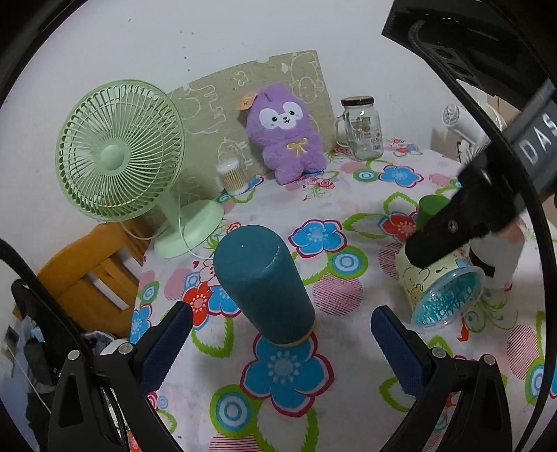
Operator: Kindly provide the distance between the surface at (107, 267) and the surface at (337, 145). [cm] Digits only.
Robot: 71.9
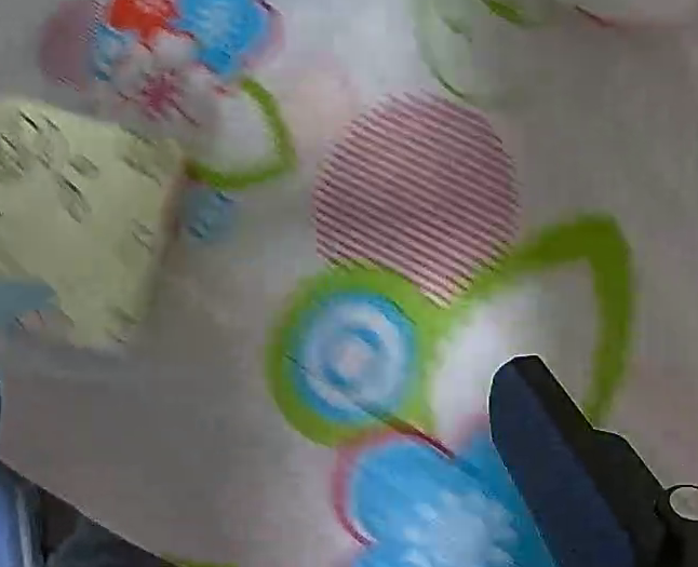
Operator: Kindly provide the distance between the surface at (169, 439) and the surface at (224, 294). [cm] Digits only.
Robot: 5.4
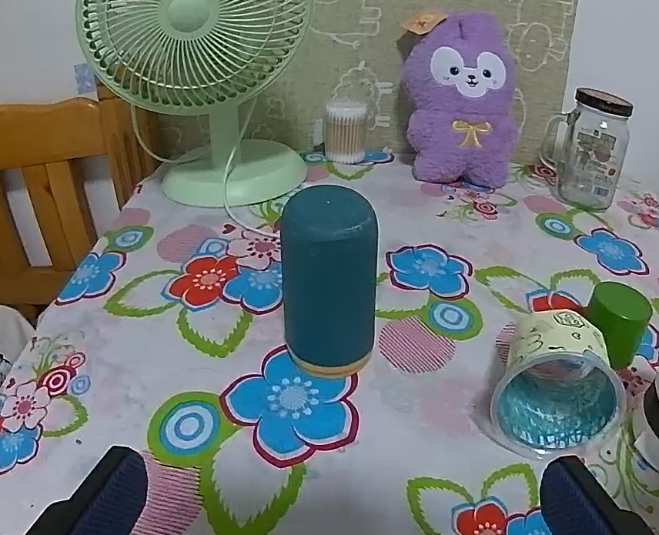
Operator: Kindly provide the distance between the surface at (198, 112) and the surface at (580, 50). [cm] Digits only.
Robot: 50.4
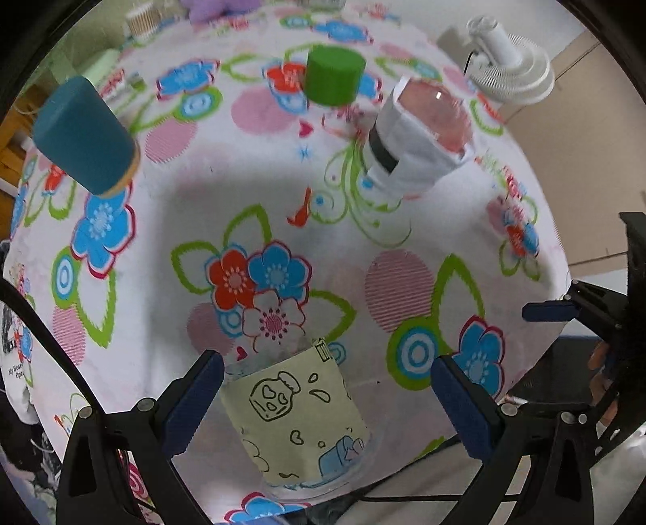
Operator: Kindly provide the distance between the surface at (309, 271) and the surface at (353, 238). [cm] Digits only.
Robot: 3.9
